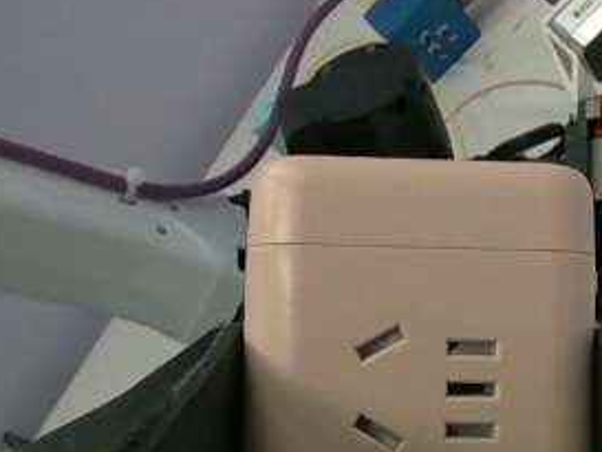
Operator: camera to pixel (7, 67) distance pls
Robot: It's 80.2 cm away.
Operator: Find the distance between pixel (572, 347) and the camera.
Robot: The camera is 13.0 cm from pixel (572, 347).
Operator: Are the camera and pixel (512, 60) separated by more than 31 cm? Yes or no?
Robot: yes
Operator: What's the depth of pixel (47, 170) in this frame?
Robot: About 38.8 cm from the camera.
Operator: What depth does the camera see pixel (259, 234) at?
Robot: Pixel (259, 234) sits about 13.8 cm away.
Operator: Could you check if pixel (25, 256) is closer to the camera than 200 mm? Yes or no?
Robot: no
